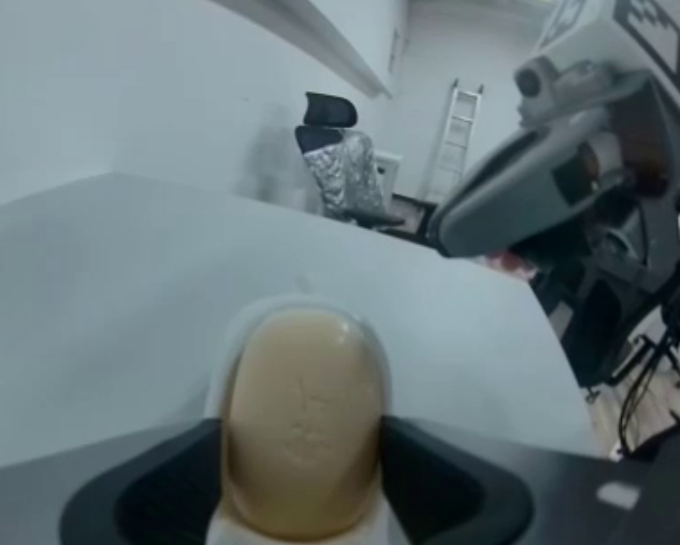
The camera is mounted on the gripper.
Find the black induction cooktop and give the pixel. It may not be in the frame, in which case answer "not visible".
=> not visible
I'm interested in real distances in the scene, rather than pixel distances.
Could you work out the distance between the spot at column 339, row 353 and the spot at column 483, row 416? Round it.
=> 6 inches
soap visible?
=> yes
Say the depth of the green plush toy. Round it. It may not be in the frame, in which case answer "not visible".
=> not visible
